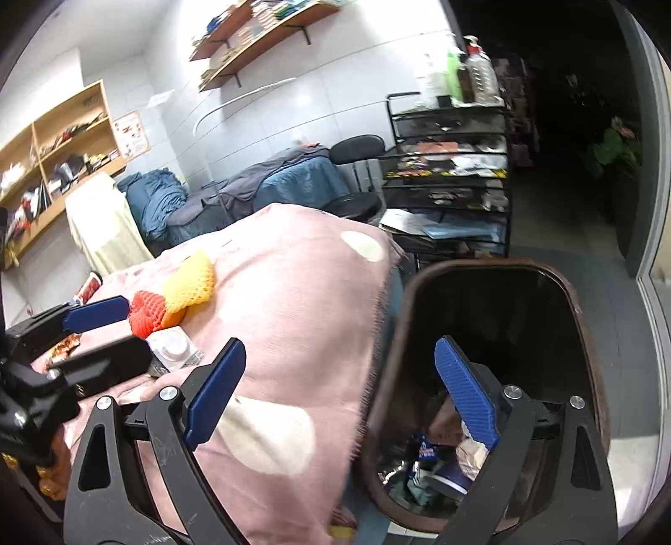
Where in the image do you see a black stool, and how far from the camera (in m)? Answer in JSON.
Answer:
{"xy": [357, 151], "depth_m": 1.175}

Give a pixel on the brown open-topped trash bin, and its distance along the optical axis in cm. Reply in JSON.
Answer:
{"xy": [517, 314], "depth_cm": 29.4}

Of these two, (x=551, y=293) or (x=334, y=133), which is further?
(x=334, y=133)

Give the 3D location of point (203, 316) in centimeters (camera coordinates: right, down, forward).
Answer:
(-17.6, 5.9, 29.6)

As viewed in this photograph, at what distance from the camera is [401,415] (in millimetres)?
237

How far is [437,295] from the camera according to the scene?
0.315 m

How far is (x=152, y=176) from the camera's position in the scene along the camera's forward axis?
78.34 inches

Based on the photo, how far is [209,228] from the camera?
1.207 meters

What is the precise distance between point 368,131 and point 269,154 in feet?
2.641

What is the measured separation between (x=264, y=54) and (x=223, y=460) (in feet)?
6.001

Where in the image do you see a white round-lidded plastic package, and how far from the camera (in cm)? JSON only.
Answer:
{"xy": [172, 346], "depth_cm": 20.0}

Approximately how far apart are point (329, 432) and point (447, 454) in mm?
314

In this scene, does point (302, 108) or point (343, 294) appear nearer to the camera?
point (343, 294)

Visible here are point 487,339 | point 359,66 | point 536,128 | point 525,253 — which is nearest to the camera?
point 487,339

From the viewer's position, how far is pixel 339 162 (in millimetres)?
1256

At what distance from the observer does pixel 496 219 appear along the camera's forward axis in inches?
25.29

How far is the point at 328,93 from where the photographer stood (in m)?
1.154

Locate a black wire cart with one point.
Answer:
(453, 176)

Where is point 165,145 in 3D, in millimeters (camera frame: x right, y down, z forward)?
(-2094, -1497, 2303)

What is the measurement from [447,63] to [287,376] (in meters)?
0.897

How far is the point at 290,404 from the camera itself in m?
0.169
